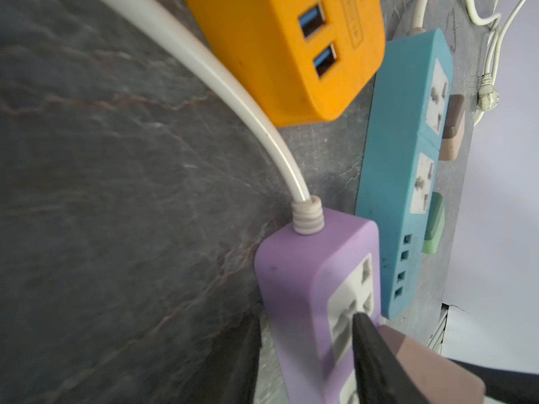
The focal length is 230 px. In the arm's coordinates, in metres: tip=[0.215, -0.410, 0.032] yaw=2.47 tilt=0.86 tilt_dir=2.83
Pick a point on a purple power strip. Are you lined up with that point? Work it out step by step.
Purple power strip: at (303, 265)
Going straight down, the gripper lands at: (299, 330)
Error right in the picture ~ -0.006 m
Error up in the picture ~ 0.031 m
Picture right, in the arm's axes = (cos(yaw), sin(yaw)) = (cos(2.47), sin(2.47)) = (-0.783, 0.622)
Picture up, in the arm's axes = (-sin(yaw), cos(yaw)) = (-0.622, -0.783)
Move = error right * picture right + error up * picture up = -0.006 * (-0.783, 0.622) + 0.031 * (-0.622, -0.783) = (-0.015, -0.028) m
Goal = tip + move = (0.215, -0.410) + (-0.015, -0.028) = (0.200, -0.438) m
Distance to move = sqrt((-0.015)**2 + (-0.028)**2) = 0.032 m
Lined up (within 0.02 m)? 0.032 >= 0.02, so no
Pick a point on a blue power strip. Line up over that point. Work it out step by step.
Blue power strip: at (413, 83)
Going straight down, the gripper lands at: (299, 330)
Error right in the picture ~ 0.081 m
Error up in the picture ~ 0.103 m
Picture right, in the arm's axes = (cos(yaw), sin(yaw)) = (cos(2.47), sin(2.47)) = (-0.783, 0.622)
Picture up, in the arm's axes = (-sin(yaw), cos(yaw)) = (-0.622, -0.783)
Move = error right * picture right + error up * picture up = 0.081 * (-0.783, 0.622) + 0.103 * (-0.622, -0.783) = (-0.127, -0.030) m
Goal = tip + move = (0.215, -0.410) + (-0.127, -0.030) = (0.088, -0.440) m
Distance to move = sqrt((-0.127)**2 + (-0.030)**2) = 0.130 m
Lined up before the move (within 0.02 m)? 0.130 >= 0.02, so no
